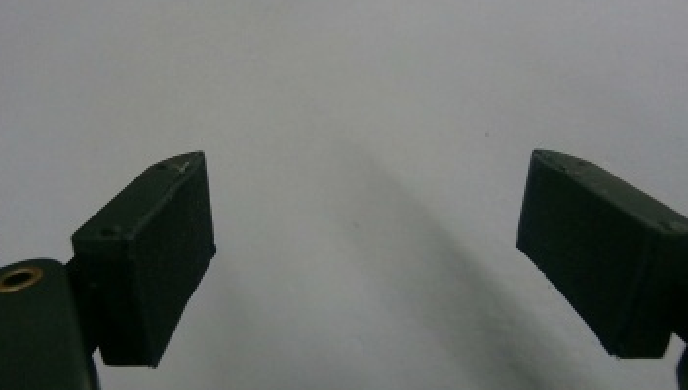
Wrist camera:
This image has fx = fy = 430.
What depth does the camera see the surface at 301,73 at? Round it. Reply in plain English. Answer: The surface at 301,73 is at a depth of 0.19m.
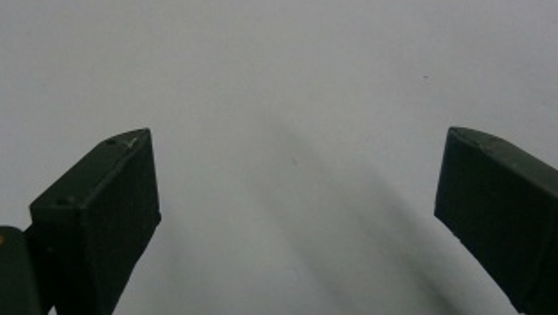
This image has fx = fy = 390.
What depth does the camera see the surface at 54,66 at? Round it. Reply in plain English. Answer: The surface at 54,66 is at a depth of 0.19m.
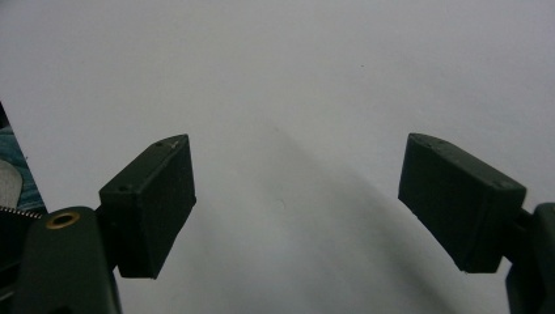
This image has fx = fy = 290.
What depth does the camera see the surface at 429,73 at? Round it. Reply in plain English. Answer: The surface at 429,73 is at a depth of 0.15m.
